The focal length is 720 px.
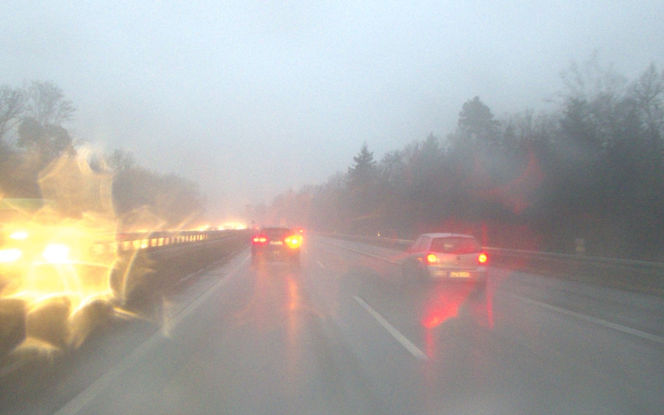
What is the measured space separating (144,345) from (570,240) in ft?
60.7

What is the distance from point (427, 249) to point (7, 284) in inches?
380

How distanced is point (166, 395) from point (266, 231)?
19459 millimetres

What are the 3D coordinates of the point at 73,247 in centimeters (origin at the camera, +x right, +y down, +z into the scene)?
(-490, 73, 1342)

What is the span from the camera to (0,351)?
756 centimetres

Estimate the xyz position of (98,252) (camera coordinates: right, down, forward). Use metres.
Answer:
(-4.93, 0.90, 14.96)

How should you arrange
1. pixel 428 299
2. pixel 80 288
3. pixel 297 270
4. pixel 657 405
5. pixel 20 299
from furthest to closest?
pixel 297 270 > pixel 428 299 > pixel 80 288 > pixel 20 299 > pixel 657 405

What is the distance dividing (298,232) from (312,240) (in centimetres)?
58

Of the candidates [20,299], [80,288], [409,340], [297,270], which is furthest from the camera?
[297,270]

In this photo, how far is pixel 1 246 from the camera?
9293mm

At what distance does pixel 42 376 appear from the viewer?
733 cm

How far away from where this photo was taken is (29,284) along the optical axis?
33.8 ft

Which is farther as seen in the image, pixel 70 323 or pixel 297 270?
pixel 297 270

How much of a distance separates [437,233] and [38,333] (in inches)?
387

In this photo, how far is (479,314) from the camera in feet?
53.0

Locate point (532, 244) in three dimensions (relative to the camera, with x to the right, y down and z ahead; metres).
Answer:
(4.50, 0.81, 16.34)

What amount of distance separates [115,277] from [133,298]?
1.00 m

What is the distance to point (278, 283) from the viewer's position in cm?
2570

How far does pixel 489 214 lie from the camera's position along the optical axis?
16313mm

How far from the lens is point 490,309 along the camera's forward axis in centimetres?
1613

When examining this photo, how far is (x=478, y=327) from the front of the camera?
53.1ft

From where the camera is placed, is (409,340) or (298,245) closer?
(409,340)

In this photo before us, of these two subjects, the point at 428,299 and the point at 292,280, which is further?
the point at 292,280
